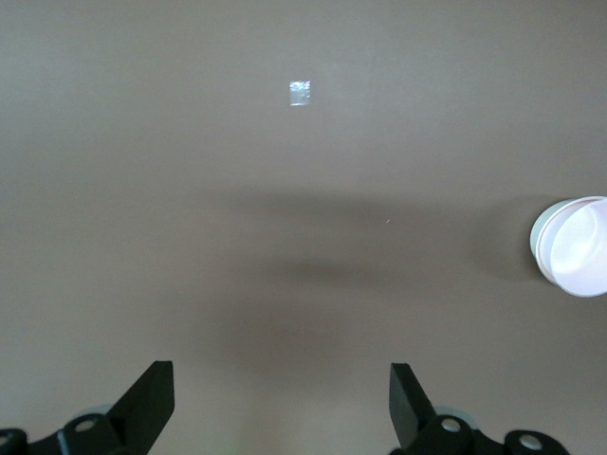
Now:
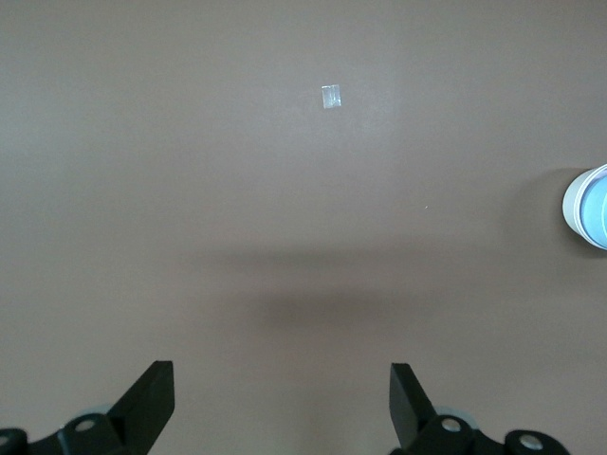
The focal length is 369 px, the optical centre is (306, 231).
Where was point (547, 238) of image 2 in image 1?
[509, 265]
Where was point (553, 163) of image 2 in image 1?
[527, 190]
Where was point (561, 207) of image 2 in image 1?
[529, 236]
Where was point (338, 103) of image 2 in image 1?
[306, 101]
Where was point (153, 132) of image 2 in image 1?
[116, 110]
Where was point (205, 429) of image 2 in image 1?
hidden
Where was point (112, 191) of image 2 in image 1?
[75, 166]
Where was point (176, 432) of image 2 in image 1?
hidden
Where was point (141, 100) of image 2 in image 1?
[105, 75]
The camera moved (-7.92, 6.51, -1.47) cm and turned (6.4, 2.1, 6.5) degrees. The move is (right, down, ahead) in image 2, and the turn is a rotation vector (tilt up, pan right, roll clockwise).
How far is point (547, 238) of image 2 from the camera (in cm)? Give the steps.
Match in image 1: (509, 265)
Lens distortion: small
Corrected for the turn = (509, 265) rotated by (-6.4, -2.1, -6.5) degrees = (499, 284)
Parallax in x = 499 − 547 = -48 px
Pixels from centre = 499 − 306 = 193 px
Depth = (focal length × move right − pixels from centre × move ahead) ÷ parallax = (369 × (-7.92) − 193 × (-1.47)) ÷ (-48) = (-2922.48 − (-283.71)) ÷ (-48) = -2638.77 ÷ (-48) = 55.0 cm
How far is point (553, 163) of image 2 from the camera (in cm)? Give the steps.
Match in image 1: (527, 190)
Lens distortion: small
Corrected for the turn = (527, 190) rotated by (-6.4, -2.1, -6.5) degrees = (503, 209)
Parallax in x = 503 − 553 = -50 px
Pixels from centre = 503 − 306 = 197 px
Depth = (focal length × move right − pixels from centre × move ahead) ÷ parallax = (369 × (-7.92) − 197 × (-1.47)) ÷ (-50) = (-2922.48 − (-289.59)) ÷ (-50) = -2632.89 ÷ (-50) = 52.7 cm
